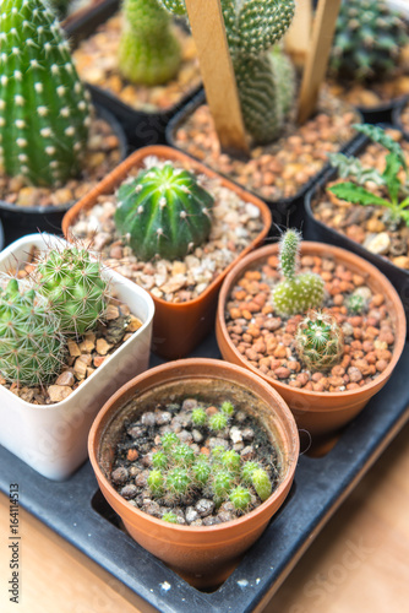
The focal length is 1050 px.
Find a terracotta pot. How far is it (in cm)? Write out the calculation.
Pixel: (201, 540)
Edge pixels: (194, 361), (198, 586)
Size in pixels = sqrt((198 - 194)^2 + (586 - 361)^2) = 225 px
True size: about 7.2 cm
Depth = focal length * true size / size in pixels = 1050 * 7.2 / 225 = 33.6 cm
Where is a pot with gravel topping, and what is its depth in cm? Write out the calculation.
Pixel: (194, 449)
Edge pixels: (186, 361), (206, 586)
Size in pixels = sqrt((206 - 186)^2 + (586 - 361)^2) = 226 px
True size: about 7.2 cm
Depth = focal length * true size / size in pixels = 1050 * 7.2 / 226 = 33.5 cm
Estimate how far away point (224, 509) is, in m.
0.32
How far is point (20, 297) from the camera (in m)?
0.32
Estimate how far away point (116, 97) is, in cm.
45.3
